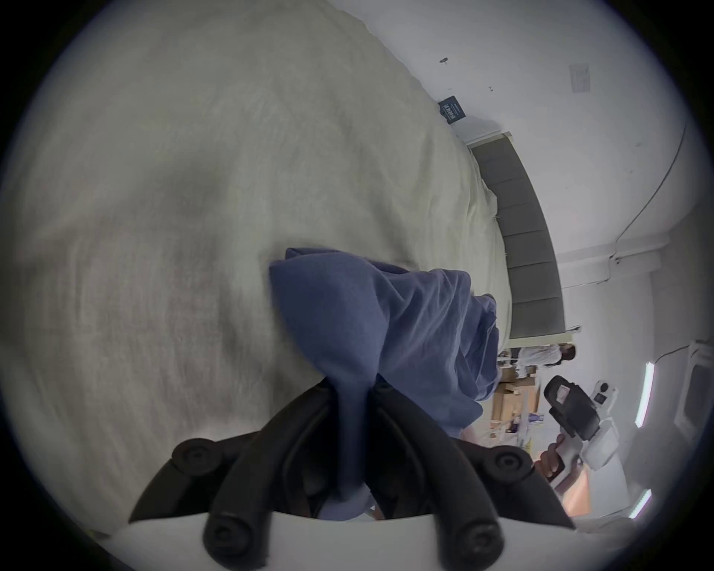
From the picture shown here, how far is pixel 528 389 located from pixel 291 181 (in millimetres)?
4633

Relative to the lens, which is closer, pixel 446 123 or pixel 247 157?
pixel 247 157

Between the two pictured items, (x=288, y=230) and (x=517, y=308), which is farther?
(x=517, y=308)

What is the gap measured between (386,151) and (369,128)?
0.104ft

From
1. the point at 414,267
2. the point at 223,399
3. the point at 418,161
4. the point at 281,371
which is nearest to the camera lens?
the point at 223,399

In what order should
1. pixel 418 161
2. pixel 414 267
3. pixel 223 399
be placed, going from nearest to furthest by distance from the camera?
1. pixel 223 399
2. pixel 414 267
3. pixel 418 161

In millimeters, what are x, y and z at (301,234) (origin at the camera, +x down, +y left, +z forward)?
(-28, 30, 109)

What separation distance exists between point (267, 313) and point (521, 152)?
70.89 inches

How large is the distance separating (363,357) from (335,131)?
0.535 ft

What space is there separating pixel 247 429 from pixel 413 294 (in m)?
0.118

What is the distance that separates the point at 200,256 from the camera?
2.74 inches

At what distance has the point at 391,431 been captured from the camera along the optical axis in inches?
2.45

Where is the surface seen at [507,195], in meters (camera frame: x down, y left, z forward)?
(-0.467, -0.772, 0.842)

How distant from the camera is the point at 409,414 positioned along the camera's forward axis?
6.6cm

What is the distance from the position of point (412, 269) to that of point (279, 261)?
0.429ft

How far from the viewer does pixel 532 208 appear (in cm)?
75.1

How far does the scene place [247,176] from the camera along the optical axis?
0.087 meters

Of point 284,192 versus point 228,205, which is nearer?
point 228,205

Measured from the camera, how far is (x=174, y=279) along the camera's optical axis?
0.061 m

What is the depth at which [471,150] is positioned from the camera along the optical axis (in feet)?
3.239

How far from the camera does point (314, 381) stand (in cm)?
10.3

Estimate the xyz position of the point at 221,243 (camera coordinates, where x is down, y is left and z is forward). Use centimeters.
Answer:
(-1.8, 5.8, 7.7)

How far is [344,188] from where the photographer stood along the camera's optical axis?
0.138 m
